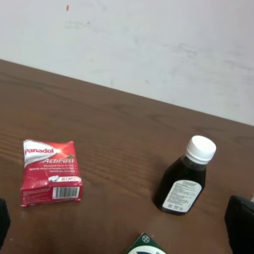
Question: Is the bottle at (188,175) leftward or rightward of the gripper?
Answer: Right

Question: How far left or right of the fingertips is the red box at (51,173)?
Answer: Left 2.8 inches

Question: What's the depth of the bottle at (188,175) in this frame?
Answer: 10.6 inches

Question: What's the z-distance of the red box at (51,173) from the camera?
Answer: 10.8 inches

